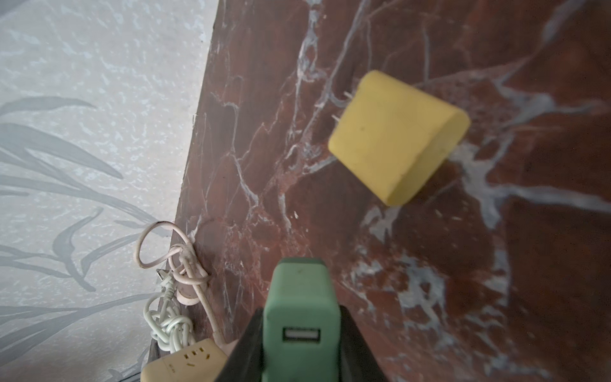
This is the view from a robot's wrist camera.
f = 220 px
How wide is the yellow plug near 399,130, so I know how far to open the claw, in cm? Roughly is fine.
5 cm.
